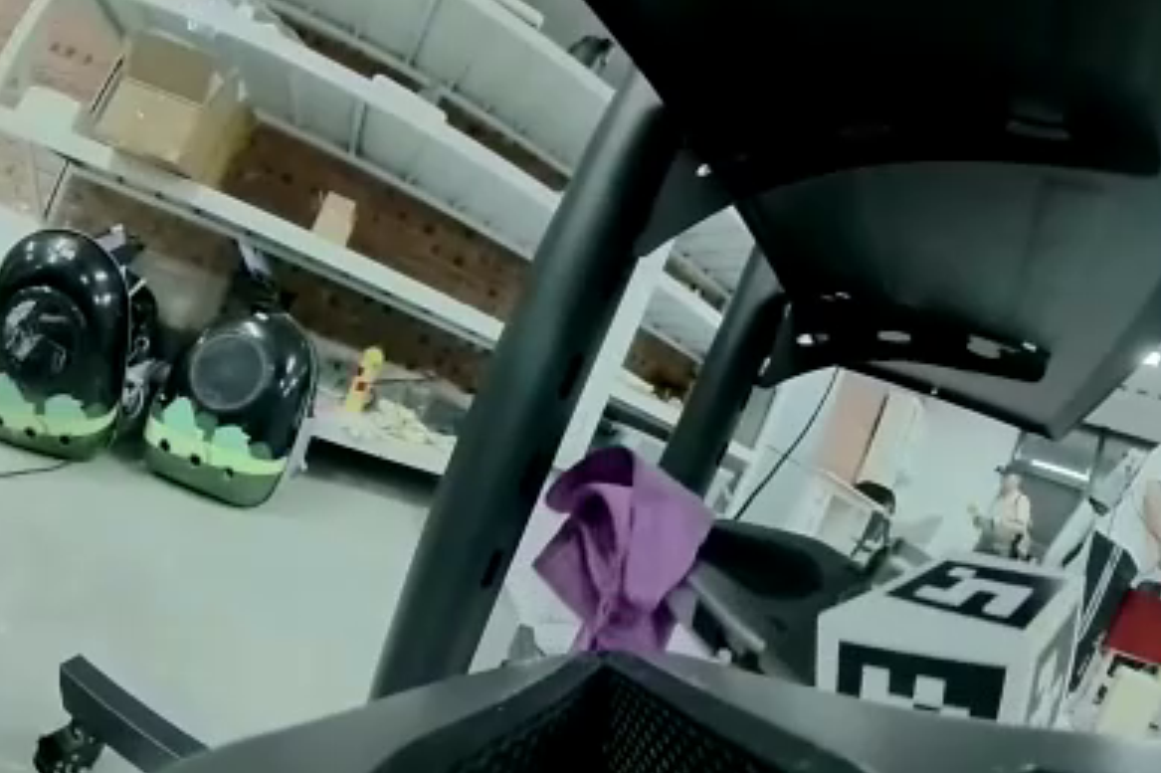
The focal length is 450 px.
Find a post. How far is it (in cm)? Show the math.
Pixel: (589, 255)
Endpoints: (483, 375), (571, 412)
Size in pixels = √((571 − 483)² + (412 − 375)²) = 95 px
Real size ≈ 4.4 cm
Distance from the camera = focal length × real size ÷ size in pixels = 450 × 4.4 ÷ 95 = 20.8 cm
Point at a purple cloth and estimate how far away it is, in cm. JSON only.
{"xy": [649, 544], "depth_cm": 20.3}
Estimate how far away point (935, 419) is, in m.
4.416
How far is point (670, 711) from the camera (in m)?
0.080
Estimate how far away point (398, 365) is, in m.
1.713
